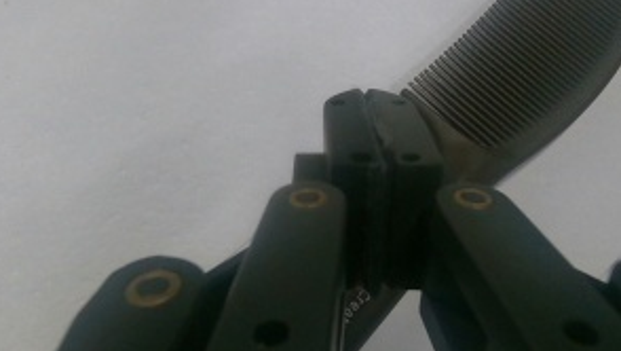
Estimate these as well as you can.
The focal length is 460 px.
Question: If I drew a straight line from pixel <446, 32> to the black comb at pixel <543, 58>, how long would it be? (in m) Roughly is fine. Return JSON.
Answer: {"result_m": 0.04}

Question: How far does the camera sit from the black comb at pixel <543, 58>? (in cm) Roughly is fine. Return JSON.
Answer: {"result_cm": 16}

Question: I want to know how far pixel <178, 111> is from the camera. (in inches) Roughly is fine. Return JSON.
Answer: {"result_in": 6}

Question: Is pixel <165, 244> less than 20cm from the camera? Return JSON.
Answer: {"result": true}

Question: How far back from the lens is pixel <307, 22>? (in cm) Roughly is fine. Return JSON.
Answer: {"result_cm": 17}

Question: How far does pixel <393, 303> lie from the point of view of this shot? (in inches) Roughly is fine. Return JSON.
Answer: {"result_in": 6}

